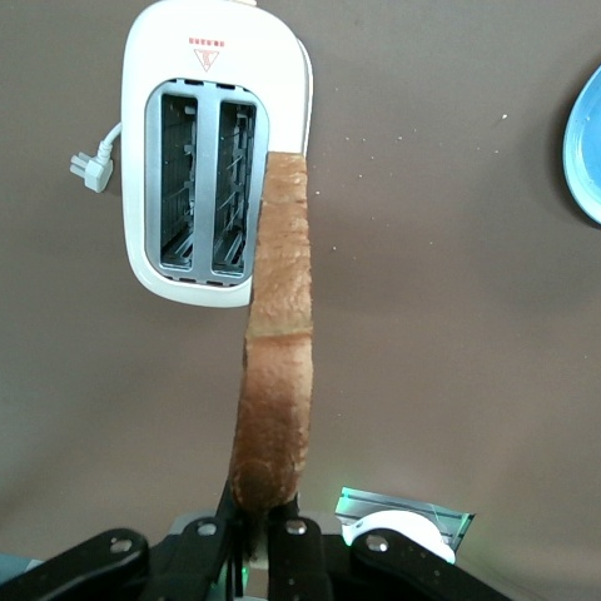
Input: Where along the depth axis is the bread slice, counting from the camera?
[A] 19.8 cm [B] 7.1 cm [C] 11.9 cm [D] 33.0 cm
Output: C
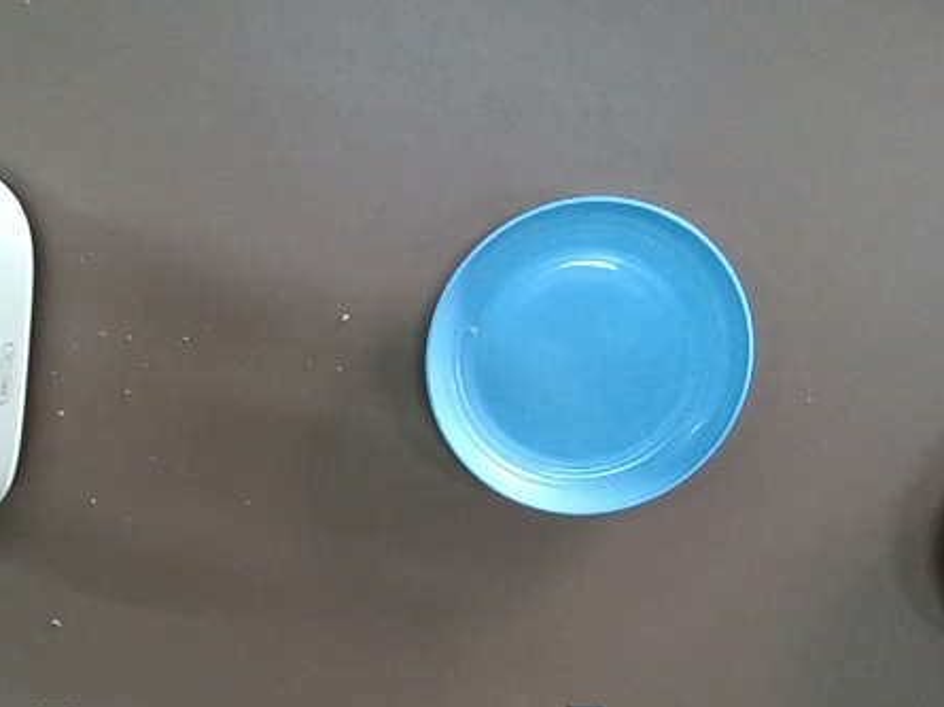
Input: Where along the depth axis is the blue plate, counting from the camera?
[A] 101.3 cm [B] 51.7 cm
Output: B
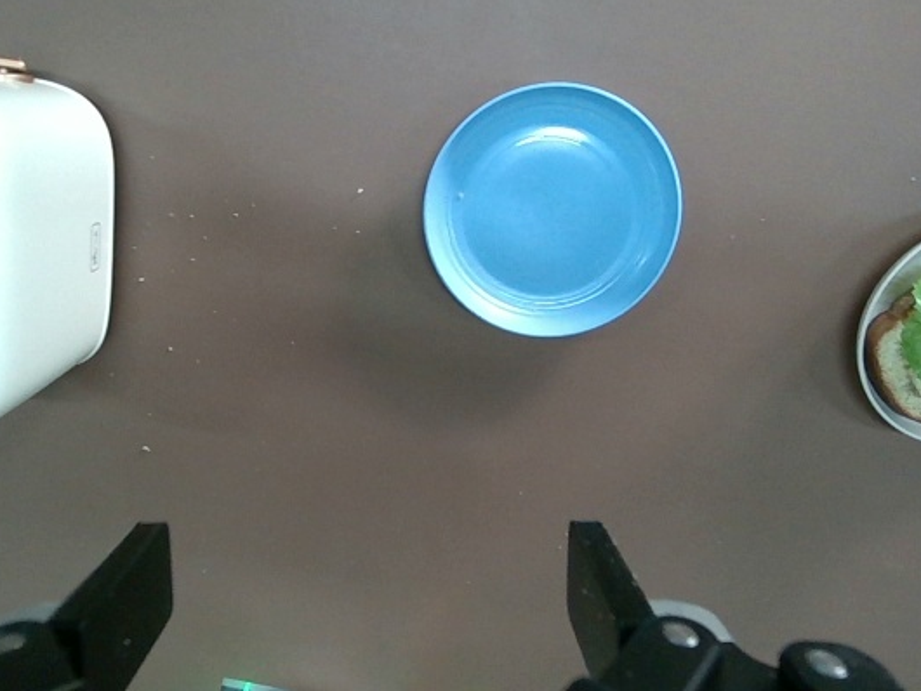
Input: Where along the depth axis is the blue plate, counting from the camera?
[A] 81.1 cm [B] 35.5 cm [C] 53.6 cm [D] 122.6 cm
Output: C
